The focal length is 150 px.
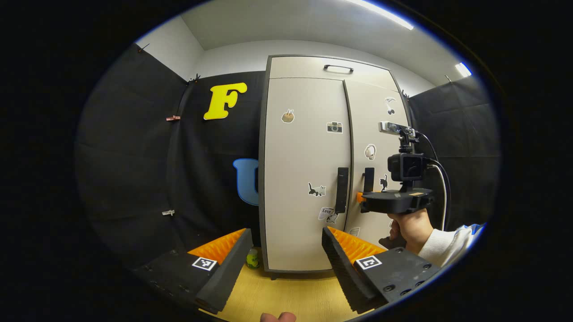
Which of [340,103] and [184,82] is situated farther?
[184,82]

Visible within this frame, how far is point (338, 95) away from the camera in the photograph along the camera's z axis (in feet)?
1.299

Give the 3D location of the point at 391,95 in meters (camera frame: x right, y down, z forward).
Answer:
(0.387, -0.292, 0.384)

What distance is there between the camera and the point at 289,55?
0.407 meters

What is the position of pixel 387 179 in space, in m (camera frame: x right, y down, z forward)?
(0.313, 0.055, 0.386)

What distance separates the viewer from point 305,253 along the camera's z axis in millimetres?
413

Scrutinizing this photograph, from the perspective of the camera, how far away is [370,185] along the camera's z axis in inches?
14.09

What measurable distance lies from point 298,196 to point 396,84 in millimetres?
639

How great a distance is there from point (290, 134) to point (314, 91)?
0.181 m

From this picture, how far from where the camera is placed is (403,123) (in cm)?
38.1

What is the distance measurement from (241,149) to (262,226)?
0.527 meters

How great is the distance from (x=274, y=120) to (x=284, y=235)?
399 millimetres

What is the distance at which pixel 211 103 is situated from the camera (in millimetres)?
738

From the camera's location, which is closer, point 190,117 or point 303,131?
point 303,131

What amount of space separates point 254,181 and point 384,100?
766 millimetres

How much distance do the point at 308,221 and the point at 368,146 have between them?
317mm

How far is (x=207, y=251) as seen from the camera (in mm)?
83

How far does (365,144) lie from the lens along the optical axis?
39.0 cm

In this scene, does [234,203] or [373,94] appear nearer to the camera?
[373,94]

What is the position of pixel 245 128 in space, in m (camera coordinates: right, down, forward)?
(-0.255, -0.231, 0.786)

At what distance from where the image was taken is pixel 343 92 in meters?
0.395
